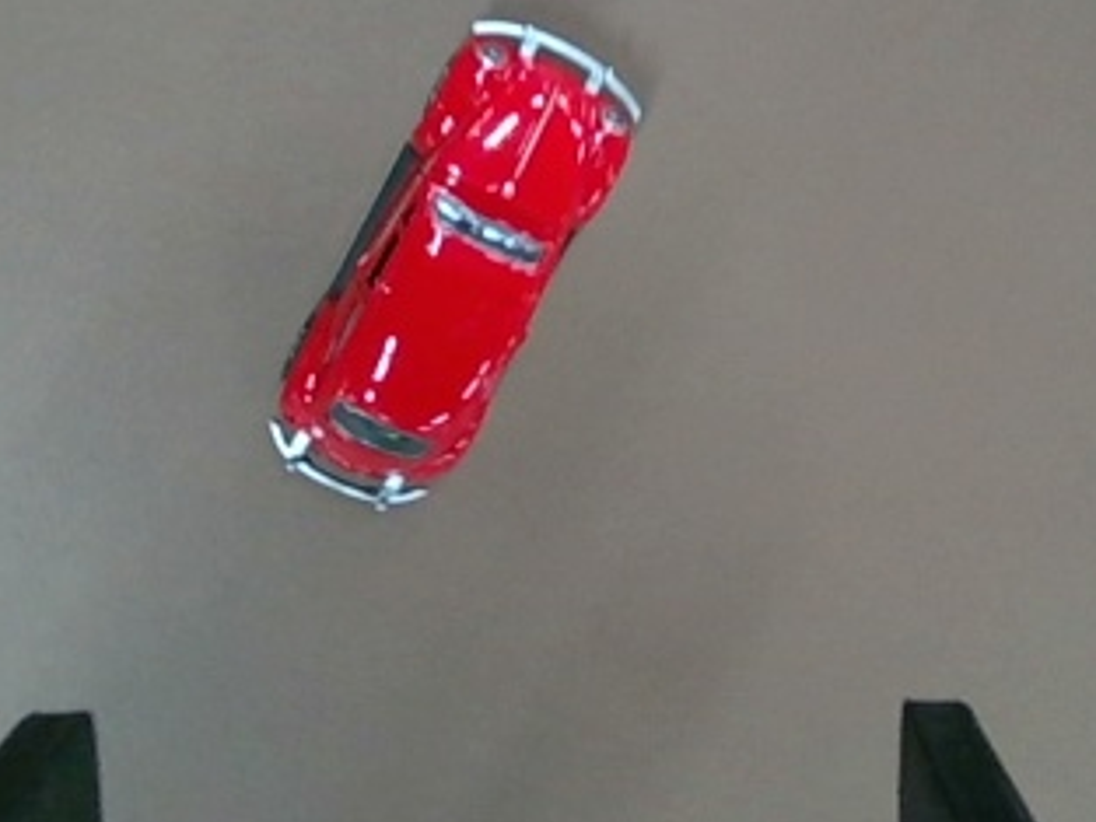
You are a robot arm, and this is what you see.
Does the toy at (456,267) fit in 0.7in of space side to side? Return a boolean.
false
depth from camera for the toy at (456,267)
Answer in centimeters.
29.1cm
